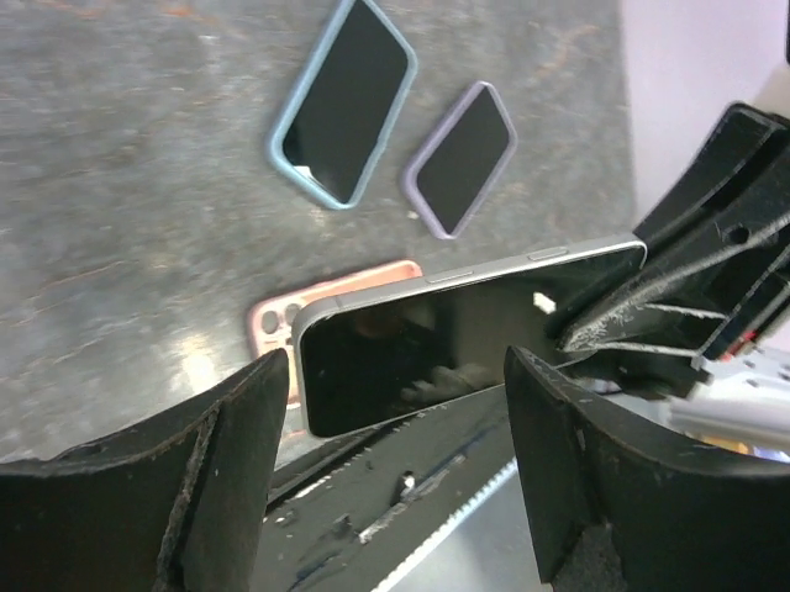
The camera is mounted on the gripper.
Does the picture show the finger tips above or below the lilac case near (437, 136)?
Below
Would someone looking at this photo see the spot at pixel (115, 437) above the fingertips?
No
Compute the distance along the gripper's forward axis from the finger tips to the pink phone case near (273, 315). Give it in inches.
4.7 inches
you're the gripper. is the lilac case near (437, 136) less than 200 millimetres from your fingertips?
No
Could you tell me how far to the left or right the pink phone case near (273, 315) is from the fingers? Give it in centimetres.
Left by 8.5 centimetres
